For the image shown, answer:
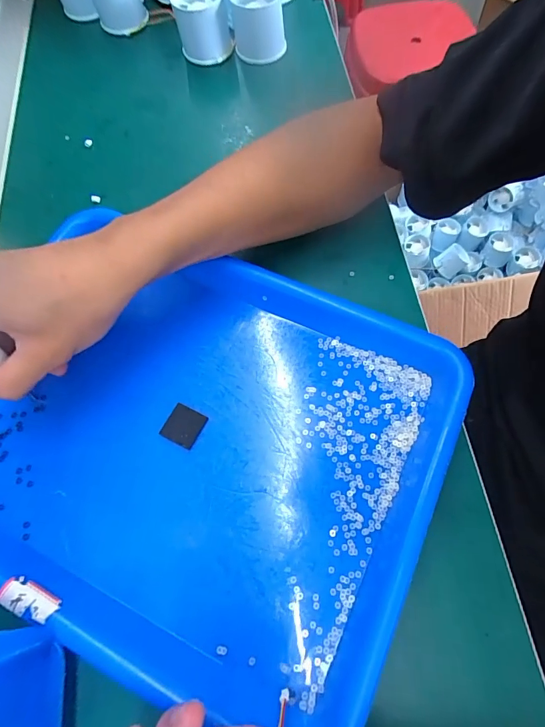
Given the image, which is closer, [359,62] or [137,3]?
[137,3]

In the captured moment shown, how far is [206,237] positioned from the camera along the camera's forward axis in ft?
0.874

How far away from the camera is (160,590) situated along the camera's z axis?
0.255 m

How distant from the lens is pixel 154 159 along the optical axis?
0.386 m

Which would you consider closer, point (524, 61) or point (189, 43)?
point (524, 61)

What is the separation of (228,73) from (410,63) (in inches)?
26.06

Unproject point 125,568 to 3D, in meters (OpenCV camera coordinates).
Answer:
(-0.089, 0.125, 0.261)

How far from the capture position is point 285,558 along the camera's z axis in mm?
253

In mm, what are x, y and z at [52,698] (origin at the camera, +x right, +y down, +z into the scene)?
(-118, 182, 237)

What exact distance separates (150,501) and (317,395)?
0.131 metres

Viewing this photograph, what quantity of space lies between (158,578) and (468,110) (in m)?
0.335

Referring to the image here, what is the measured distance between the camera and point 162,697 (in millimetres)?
217

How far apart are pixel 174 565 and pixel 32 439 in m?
0.135

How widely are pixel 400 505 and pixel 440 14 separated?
3.207 ft

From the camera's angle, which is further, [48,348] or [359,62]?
[359,62]

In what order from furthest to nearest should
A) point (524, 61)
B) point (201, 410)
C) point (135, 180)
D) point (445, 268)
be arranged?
point (445, 268) → point (135, 180) → point (201, 410) → point (524, 61)

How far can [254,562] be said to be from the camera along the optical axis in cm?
25.4

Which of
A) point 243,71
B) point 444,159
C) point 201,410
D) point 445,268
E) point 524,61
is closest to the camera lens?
point 524,61

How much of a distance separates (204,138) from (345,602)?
1.342ft

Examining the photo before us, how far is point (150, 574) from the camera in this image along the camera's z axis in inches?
10.17

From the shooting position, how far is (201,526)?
0.871ft

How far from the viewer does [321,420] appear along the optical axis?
0.914 ft

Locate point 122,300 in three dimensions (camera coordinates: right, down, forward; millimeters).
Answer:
(-91, -39, 254)
